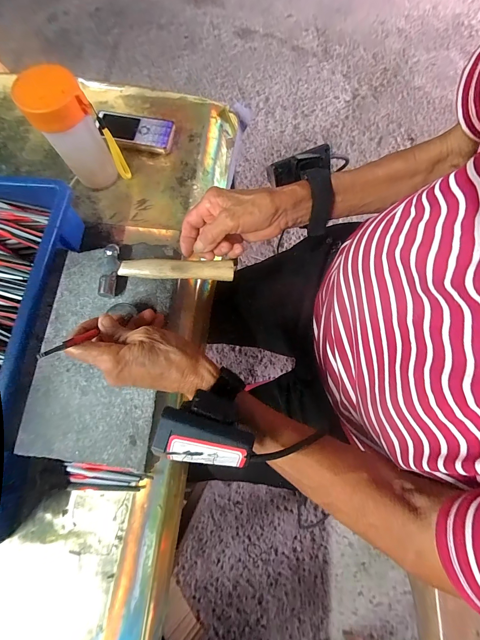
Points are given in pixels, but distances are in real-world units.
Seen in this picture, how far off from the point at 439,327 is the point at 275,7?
1.863m

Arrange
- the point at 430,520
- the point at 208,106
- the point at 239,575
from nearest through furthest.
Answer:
the point at 430,520, the point at 208,106, the point at 239,575

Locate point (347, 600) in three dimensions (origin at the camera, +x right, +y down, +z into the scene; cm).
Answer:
(27.1, 70.8, 71.9)

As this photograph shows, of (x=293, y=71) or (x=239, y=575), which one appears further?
(x=293, y=71)

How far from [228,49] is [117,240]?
4.559 feet

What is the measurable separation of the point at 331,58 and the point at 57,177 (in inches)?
55.59

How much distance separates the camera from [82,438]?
0.285 m

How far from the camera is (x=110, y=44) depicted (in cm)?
125.6

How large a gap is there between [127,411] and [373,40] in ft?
5.936

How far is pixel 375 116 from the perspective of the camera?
1.155 meters

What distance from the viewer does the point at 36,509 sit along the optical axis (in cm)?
31.8

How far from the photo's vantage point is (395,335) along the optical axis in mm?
223

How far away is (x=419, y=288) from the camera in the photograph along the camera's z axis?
201 mm

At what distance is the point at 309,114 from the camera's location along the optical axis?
117.2cm

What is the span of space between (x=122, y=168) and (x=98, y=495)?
0.431 meters

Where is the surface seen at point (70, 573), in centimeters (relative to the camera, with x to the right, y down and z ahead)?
(-17.7, 26.4, 29.6)

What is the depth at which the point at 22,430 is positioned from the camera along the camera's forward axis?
28.6 cm

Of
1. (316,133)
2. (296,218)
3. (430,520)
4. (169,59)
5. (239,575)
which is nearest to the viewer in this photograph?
(430,520)

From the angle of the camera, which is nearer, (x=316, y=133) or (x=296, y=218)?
(x=296, y=218)

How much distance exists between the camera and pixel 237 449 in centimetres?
19.3

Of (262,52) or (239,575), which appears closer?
(239,575)

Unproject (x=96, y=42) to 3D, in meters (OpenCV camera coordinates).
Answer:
(-0.641, -1.238, 1.270)

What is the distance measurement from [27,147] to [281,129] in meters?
1.000
